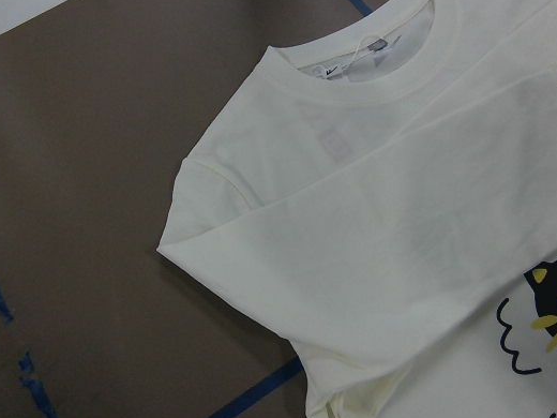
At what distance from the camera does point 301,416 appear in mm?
346 mm
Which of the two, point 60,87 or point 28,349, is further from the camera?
point 60,87
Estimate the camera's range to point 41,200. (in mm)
404 mm
